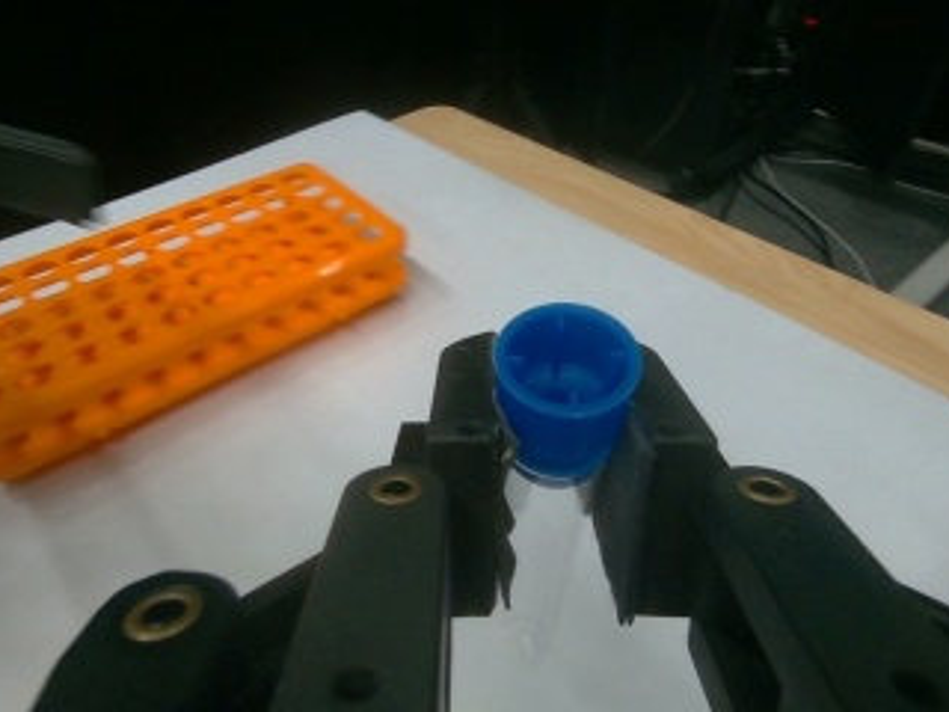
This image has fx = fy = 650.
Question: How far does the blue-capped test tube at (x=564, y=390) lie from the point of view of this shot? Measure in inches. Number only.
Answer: 3.5

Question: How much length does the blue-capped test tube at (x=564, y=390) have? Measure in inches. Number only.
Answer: 1.0

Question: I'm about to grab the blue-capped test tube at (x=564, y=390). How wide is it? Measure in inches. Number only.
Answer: 0.7

